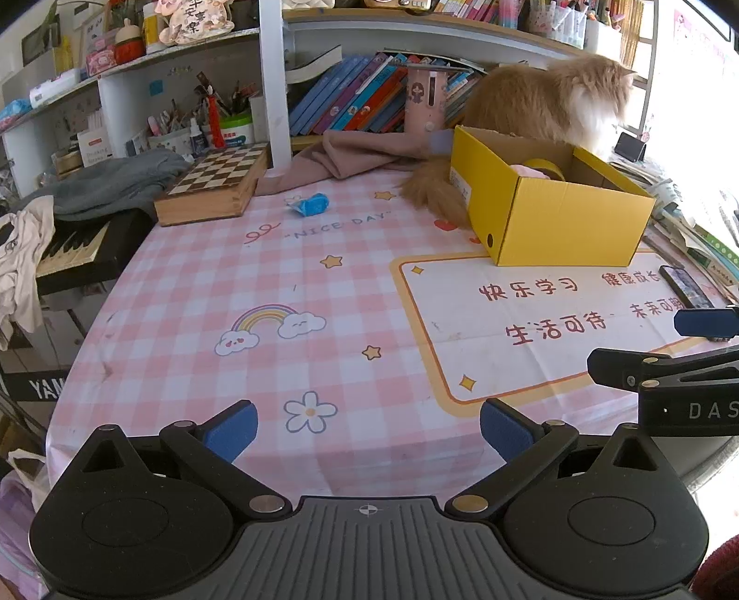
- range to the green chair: not in frame
- estimated depth of the surface at 242,227: 47.0 cm
- yellow box in view: yes
- cat pixel: 550,100
- how much farther the chessboard box at 213,184 is than the surface at 402,341: 17.8 cm
- camera-to-surface at 481,440 distance: 23.3 cm
